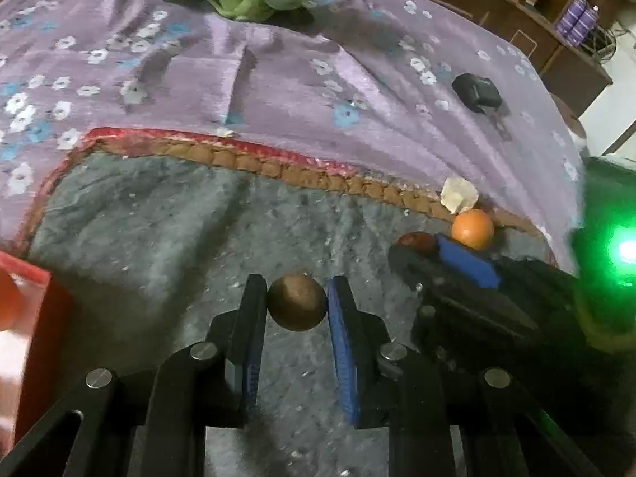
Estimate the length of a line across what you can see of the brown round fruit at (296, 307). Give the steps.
Physical span ≈ 2.1 cm
Edge pixels: (296, 274), (296, 331)
Span in the image = 331 - 274 = 57 px
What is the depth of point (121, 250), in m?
0.172
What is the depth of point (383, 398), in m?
0.068
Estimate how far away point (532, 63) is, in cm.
108.5
